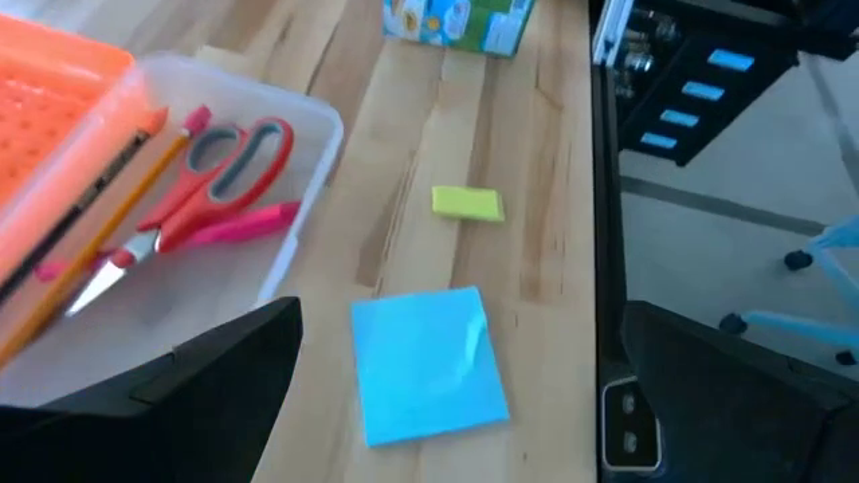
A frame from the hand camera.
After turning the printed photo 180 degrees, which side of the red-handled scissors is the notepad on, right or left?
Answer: left
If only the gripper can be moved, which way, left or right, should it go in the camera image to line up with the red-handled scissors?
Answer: left
